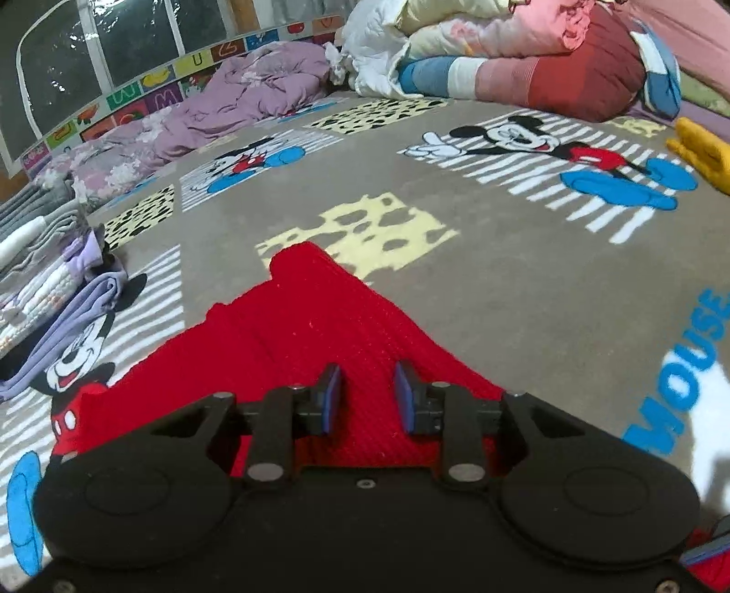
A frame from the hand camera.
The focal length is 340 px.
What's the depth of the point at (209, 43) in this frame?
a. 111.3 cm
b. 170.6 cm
a
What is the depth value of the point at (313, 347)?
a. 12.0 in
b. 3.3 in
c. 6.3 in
c
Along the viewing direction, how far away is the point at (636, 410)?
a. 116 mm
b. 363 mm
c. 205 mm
a
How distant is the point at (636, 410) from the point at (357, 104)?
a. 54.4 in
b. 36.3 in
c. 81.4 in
b
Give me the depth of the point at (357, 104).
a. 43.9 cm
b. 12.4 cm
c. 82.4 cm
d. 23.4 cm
c
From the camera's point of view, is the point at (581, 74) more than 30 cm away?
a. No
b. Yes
b
